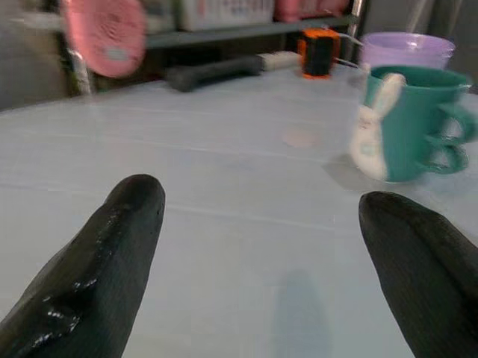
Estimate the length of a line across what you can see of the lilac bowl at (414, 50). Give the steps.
Actual size ≈ 14.8 cm
Opposite edges: (362, 49), (453, 51)
Size in the image = √((453 − 362)² + (51 − 49)²) = 91 px
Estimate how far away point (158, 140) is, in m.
0.38
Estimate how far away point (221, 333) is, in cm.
16.7
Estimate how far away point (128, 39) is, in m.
0.51
